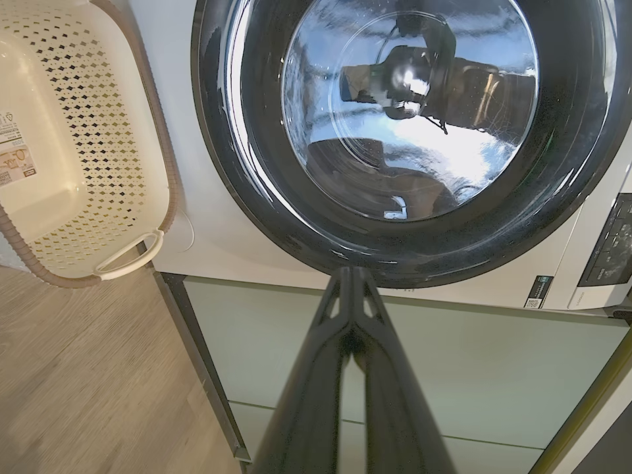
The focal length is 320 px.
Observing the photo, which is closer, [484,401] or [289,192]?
[289,192]

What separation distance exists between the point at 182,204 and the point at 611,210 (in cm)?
60.6

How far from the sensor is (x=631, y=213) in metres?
0.358

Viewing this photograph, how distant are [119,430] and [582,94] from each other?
0.868m

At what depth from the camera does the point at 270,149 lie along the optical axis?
419 mm

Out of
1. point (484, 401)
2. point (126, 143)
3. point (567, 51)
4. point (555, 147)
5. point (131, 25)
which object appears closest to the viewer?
point (567, 51)

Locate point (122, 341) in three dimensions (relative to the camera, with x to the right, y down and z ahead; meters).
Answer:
(-0.347, 0.188, 0.618)

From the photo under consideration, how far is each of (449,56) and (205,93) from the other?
11.16 inches

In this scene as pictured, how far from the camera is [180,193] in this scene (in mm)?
524

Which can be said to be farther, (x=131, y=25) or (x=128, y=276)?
(x=128, y=276)

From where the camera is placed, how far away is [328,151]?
429 millimetres

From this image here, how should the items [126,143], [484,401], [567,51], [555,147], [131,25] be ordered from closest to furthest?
[567,51] < [555,147] < [131,25] < [126,143] < [484,401]

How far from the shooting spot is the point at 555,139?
328 mm

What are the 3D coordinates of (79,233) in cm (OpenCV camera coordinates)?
(-31.7, -0.5, 46.3)

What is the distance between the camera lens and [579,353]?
0.477 metres

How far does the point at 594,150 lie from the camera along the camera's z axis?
307 millimetres

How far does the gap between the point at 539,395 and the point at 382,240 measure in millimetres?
443

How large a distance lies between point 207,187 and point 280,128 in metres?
0.153

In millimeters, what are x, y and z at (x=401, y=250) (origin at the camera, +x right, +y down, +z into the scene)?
(118, 19, 438)

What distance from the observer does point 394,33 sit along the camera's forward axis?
0.344m

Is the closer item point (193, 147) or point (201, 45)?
point (201, 45)

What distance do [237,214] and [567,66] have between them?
456mm

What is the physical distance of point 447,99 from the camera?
0.364 metres
